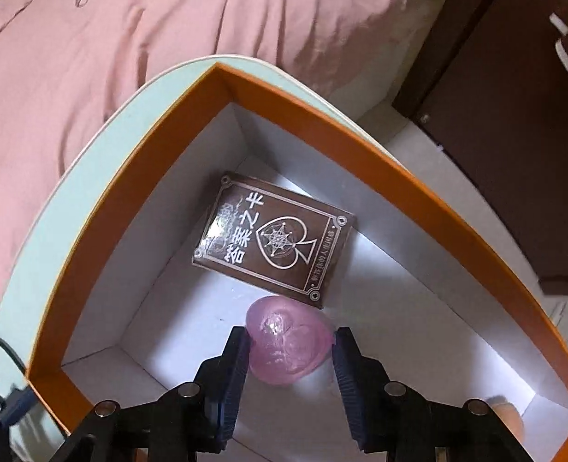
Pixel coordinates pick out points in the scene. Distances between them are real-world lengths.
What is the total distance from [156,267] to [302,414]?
0.100 meters

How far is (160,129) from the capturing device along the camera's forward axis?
0.076 m

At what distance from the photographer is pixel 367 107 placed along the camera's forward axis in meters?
0.722

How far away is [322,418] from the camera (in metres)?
0.116

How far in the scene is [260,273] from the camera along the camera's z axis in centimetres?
11.0

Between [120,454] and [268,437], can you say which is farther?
[268,437]

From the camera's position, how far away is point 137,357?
122 millimetres

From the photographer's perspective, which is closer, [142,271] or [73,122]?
[142,271]

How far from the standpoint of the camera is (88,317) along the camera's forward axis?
0.091m

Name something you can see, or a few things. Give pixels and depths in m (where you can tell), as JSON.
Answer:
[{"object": "brown card pack", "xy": [274, 243], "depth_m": 0.111}, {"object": "orange cardboard box", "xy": [336, 139]}, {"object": "see-through pink ball", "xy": [288, 345]}]

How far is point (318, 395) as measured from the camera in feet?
0.388

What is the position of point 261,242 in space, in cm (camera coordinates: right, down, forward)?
(-0.9, 0.4, 11.1)

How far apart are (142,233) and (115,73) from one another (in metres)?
0.285

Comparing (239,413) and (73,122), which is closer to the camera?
(239,413)

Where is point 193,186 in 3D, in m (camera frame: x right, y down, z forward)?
(-0.037, -0.019, 0.113)

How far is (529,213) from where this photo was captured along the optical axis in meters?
0.559

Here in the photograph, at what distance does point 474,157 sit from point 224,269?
791 millimetres

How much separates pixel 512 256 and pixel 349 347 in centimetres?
90.3
